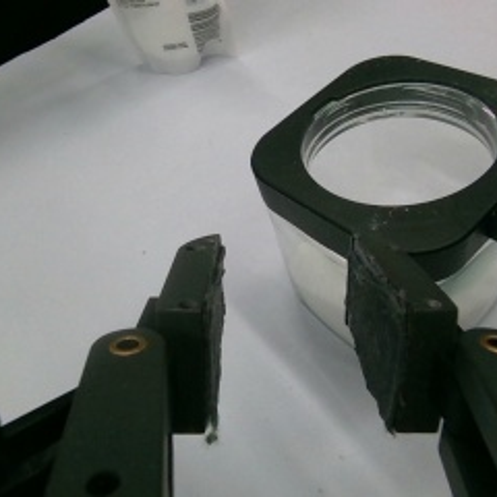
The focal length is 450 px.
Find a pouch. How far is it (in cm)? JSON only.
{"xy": [168, 32], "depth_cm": 33.1}
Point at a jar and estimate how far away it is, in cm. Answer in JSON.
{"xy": [402, 133], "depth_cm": 16.2}
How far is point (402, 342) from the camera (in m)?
0.072
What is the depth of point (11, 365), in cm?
22.0
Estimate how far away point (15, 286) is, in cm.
25.4
